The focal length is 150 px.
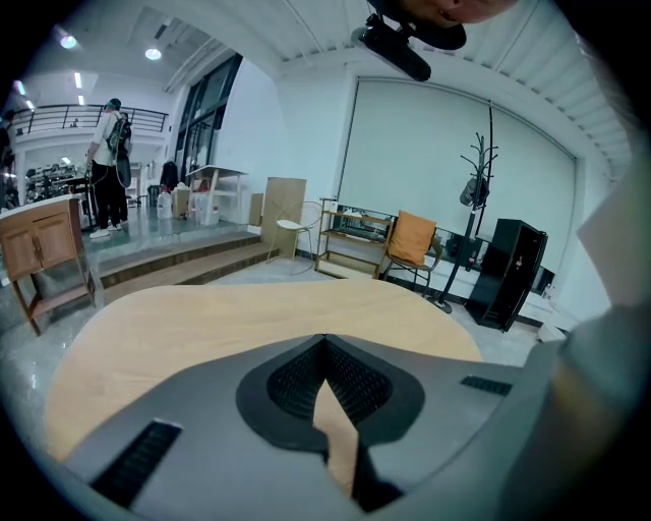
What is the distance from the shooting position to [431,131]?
126.4 centimetres

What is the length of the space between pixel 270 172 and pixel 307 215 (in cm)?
85.0

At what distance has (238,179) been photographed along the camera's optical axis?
1.79 meters

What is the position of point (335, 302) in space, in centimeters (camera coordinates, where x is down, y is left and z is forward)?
(12.0, -3.1, 42.5)

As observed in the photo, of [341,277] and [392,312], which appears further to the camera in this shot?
[341,277]

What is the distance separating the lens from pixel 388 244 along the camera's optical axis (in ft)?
4.78

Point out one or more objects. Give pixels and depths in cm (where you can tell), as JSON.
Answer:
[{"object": "orange chair", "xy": [410, 239], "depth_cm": 134.5}, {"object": "coat stand", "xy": [478, 193]}]

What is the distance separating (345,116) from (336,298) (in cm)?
205.7

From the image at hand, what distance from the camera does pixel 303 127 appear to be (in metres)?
1.59

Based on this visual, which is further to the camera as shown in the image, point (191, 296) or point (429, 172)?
point (429, 172)

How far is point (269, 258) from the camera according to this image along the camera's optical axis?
180.8cm

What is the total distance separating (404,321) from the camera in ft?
1.25

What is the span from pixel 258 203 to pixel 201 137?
10.642 ft

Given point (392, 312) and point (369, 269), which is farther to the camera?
point (369, 269)

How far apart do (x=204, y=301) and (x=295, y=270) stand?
133.8 cm

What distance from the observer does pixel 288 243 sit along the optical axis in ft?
6.50

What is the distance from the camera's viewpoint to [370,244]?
1410mm

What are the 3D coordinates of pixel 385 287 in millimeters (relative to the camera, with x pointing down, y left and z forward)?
(106, -235, 571)
